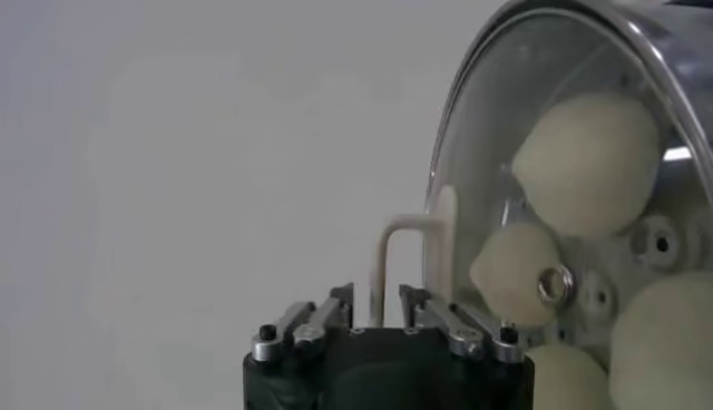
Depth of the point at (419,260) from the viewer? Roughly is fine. About 0.51 m.
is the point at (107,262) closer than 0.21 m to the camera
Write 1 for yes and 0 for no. 0
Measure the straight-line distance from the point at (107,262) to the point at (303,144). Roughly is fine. About 0.31 m.
